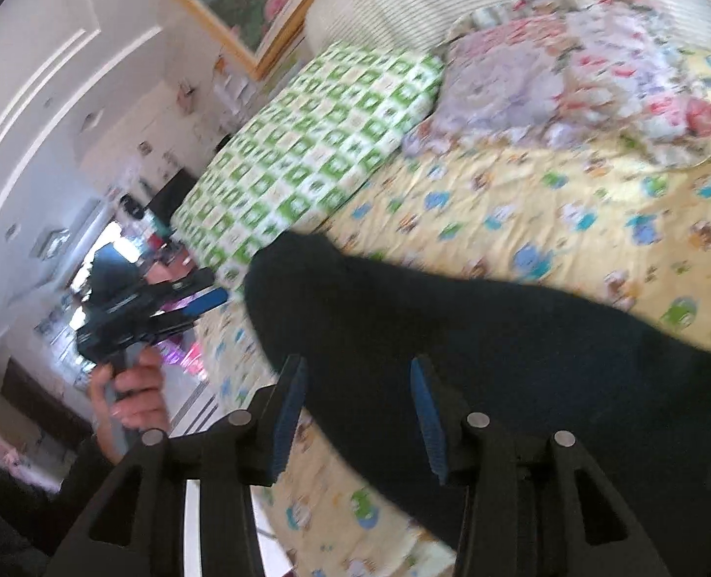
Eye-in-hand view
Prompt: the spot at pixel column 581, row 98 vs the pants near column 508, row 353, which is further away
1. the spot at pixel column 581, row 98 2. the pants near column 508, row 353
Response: 1

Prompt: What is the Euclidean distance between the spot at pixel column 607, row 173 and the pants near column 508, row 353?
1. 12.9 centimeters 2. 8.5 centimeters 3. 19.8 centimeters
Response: 3

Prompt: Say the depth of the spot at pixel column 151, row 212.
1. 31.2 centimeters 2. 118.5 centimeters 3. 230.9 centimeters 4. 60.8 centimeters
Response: 3

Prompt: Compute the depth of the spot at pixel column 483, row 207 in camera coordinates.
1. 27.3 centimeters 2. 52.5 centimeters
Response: 1

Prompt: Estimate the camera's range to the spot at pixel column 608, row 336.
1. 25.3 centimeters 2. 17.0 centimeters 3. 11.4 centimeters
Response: 3

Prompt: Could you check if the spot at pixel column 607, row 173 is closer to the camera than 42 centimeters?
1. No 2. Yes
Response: 2

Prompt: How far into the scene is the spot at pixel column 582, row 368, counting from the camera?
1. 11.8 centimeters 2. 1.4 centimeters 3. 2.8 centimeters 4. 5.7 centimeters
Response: 1

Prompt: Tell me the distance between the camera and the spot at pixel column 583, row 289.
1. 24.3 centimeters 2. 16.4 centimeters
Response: 2

